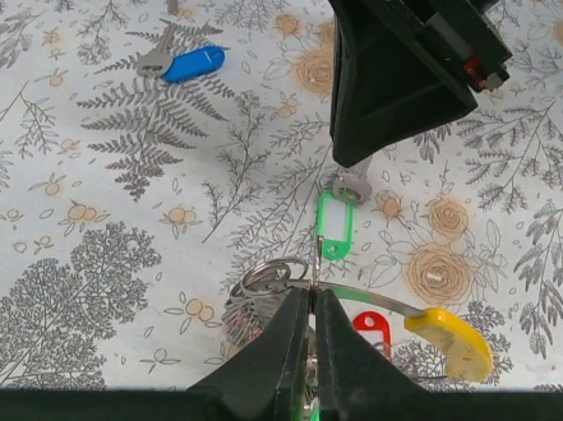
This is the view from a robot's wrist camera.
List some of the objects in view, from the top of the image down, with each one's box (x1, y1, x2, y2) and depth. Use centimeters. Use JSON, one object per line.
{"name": "key with blue tag", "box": [161, 46, 225, 83], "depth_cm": 35.5}
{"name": "key with green tag", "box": [317, 190, 355, 260], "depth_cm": 31.1}

